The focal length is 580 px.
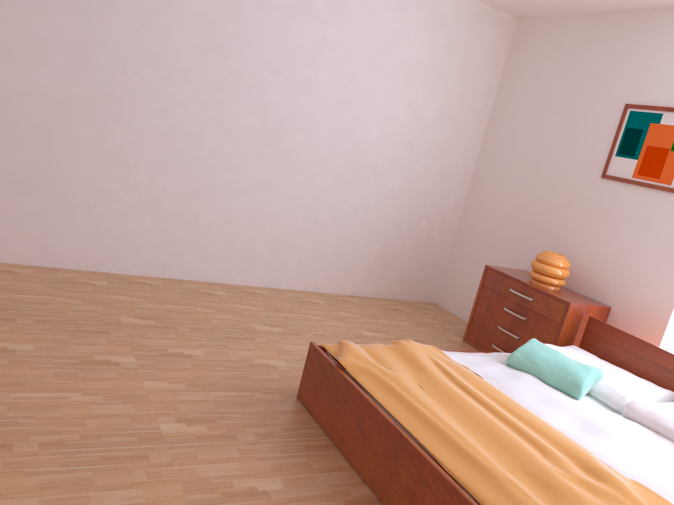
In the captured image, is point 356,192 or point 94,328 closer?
point 94,328

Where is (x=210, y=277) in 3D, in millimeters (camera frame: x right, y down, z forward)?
(-949, 190, 4371)

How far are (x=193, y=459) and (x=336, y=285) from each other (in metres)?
2.82

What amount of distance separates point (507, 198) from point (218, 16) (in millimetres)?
2651

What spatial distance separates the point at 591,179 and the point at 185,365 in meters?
3.05

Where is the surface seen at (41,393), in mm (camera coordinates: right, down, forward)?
(-1195, 570, 2358)

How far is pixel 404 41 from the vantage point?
4539 mm

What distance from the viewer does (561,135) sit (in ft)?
14.5

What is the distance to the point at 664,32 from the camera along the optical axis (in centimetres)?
381

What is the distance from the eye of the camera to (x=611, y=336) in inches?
142

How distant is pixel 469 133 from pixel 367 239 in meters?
1.30

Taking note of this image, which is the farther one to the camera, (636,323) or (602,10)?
(602,10)

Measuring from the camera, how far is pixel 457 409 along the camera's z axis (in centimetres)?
239

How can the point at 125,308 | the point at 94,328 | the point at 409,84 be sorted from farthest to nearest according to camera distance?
1. the point at 409,84
2. the point at 125,308
3. the point at 94,328

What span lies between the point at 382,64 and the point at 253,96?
108 cm

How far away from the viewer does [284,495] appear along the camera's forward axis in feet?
6.90

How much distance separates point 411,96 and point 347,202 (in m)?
1.00

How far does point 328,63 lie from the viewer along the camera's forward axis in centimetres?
431

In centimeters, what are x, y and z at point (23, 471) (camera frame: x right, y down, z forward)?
(-102, 71, 189)

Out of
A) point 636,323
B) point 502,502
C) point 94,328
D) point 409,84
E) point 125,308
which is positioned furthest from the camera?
point 409,84

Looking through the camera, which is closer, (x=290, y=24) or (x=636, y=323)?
(x=636, y=323)

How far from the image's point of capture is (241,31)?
13.0 ft

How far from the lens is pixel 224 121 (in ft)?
13.4
